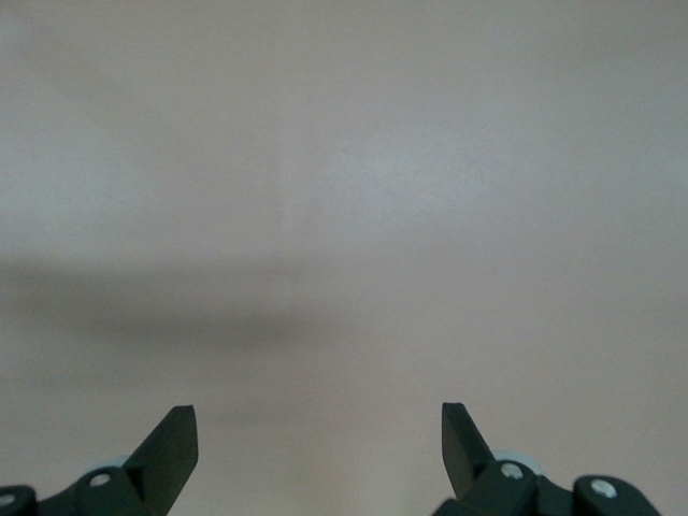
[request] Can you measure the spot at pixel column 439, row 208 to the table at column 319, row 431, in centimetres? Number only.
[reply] 39.9
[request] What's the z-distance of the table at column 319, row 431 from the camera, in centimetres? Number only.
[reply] 66.5
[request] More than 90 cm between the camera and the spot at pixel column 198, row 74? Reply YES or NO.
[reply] NO
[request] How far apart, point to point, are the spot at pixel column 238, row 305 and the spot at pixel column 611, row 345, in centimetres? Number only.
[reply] 58.7
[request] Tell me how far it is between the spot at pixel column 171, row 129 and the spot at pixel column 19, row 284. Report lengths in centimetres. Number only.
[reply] 33.8
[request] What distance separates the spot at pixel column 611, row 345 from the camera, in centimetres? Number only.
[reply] 64.9
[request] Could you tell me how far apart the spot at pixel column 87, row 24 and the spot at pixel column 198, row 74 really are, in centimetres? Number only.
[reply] 17.2
